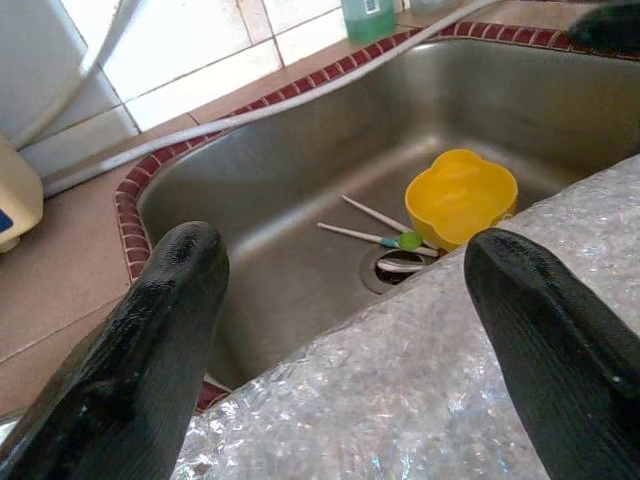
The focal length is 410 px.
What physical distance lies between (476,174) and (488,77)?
4.67 inches

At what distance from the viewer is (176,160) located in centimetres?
40.0

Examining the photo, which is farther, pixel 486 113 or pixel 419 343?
pixel 486 113

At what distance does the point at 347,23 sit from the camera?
49.0 cm

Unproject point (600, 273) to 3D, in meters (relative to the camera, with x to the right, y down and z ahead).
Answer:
(0.101, 0.011, 0.145)

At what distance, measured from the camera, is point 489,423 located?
0.384 feet

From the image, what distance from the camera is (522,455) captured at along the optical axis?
0.11 m

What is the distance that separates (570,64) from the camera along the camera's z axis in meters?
0.37

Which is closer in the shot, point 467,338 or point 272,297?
point 467,338

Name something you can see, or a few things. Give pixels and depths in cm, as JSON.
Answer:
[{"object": "yellow bowl", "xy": [461, 195], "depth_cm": 42.5}]

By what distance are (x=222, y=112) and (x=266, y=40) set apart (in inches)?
4.55

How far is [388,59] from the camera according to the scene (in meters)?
0.46

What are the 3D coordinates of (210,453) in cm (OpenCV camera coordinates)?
(-3.3, 6.2, 11.8)

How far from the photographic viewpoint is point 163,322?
66 millimetres

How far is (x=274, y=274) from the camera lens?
17.83 inches

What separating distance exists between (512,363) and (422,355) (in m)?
0.05

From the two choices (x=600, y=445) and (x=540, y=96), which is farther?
(x=540, y=96)

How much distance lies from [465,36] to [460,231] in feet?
0.78
